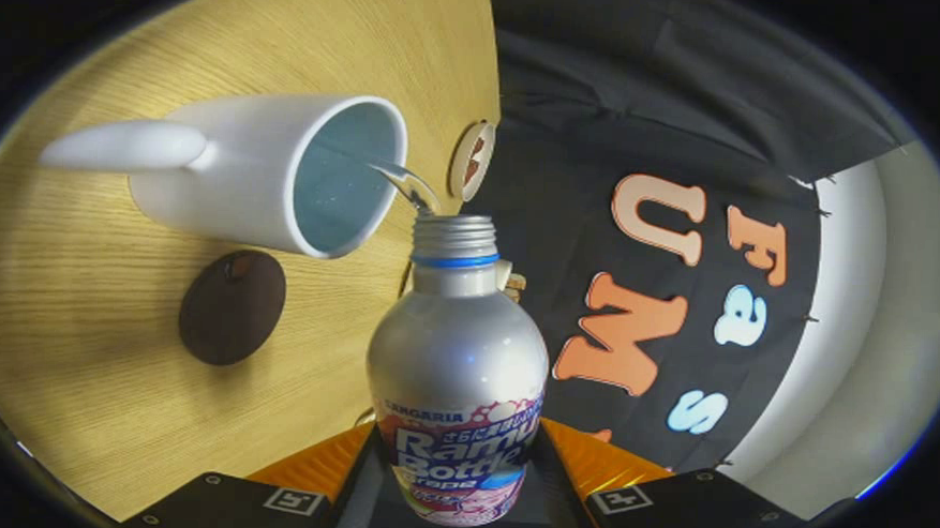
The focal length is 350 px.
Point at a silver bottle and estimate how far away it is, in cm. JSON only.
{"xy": [457, 362], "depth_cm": 10.2}
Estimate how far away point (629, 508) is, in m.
0.062
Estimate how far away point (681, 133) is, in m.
0.742
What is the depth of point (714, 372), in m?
0.735
